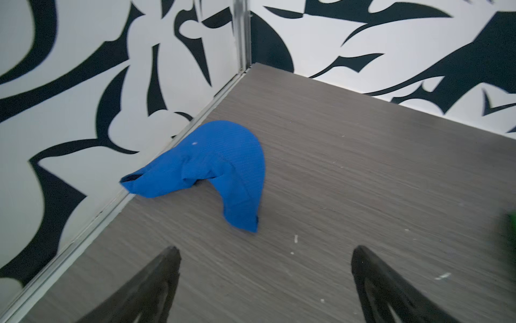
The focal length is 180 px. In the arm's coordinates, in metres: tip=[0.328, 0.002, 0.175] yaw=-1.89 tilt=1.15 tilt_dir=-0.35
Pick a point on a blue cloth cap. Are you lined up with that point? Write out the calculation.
Blue cloth cap: at (212, 167)
Where the gripper would land if lowered straight down: (253, 288)
Offset right in the image ≈ -0.060 m
Offset up in the image ≈ 0.121 m
Image right, in the arm's axes = (cos(yaw), sin(yaw)) = (cos(-1.89), sin(-1.89)) = (-0.314, -0.949)
Image up, in the arm's axes = (-sin(yaw), cos(yaw)) = (0.949, -0.314)
Move = offset right · image right + offset up · image up = -0.060 · (-0.314, -0.949) + 0.121 · (0.949, -0.314) = (0.134, 0.019) m
Goal = tip + move = (0.328, 0.002) + (0.134, 0.019) = (0.462, 0.021) m
Distance to move = √(0.134² + 0.019²) = 0.135 m
Lined up (within 0.02 m)? 0.135 ≥ 0.02, so no
